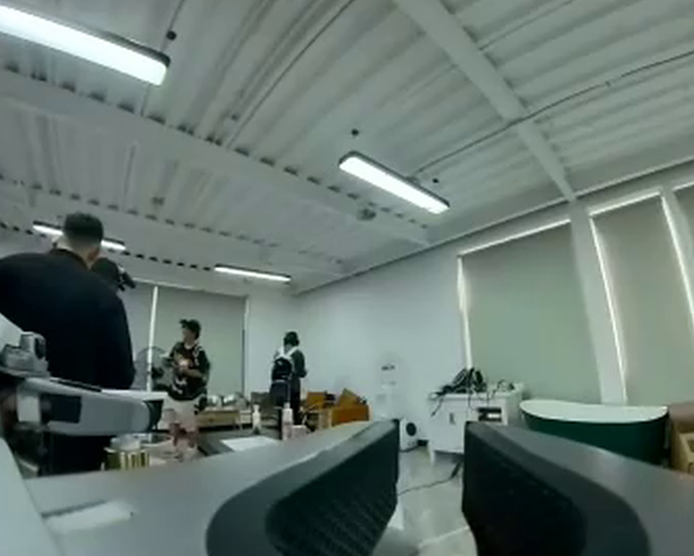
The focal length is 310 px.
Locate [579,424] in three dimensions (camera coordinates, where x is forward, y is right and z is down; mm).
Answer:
(2028, 1875, 1296)

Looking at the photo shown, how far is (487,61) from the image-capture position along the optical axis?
1.779m

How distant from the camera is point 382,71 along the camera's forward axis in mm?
2168

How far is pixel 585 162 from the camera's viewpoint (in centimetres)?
279.4

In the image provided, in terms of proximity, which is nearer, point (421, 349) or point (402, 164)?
point (402, 164)

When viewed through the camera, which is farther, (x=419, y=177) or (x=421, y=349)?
(x=421, y=349)

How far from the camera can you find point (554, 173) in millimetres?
2774

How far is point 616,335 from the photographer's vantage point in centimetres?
259.5

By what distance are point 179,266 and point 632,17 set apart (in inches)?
280.34

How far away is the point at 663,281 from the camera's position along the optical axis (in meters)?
2.273

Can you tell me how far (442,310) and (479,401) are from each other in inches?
57.20

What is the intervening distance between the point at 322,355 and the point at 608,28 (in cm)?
596.0

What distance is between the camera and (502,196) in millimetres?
3730

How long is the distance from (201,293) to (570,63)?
6333 mm

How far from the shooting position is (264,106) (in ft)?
8.506

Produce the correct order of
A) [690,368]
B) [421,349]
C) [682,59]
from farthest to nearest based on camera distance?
[421,349], [690,368], [682,59]

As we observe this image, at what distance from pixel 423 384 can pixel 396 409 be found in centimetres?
59.9

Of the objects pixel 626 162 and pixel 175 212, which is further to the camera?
pixel 175 212

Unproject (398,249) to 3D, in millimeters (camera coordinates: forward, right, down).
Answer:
(4971, 817, -452)

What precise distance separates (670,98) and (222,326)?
7129mm

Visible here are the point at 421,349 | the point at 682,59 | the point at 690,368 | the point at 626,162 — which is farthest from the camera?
the point at 421,349

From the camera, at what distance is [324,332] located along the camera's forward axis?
19.218 feet

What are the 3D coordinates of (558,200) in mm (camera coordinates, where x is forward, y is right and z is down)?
(3206, 2579, -980)
